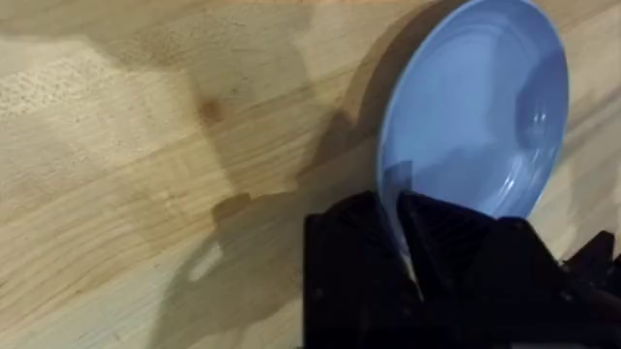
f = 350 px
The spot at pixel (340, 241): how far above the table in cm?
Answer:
8.0
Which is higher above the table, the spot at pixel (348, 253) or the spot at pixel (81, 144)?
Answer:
spot at pixel (348, 253)
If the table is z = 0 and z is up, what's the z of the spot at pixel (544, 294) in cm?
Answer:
12.7
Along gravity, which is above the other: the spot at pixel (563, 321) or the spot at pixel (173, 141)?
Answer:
spot at pixel (563, 321)
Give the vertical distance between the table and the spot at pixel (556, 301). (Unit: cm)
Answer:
13.0
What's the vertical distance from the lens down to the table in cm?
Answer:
16.9
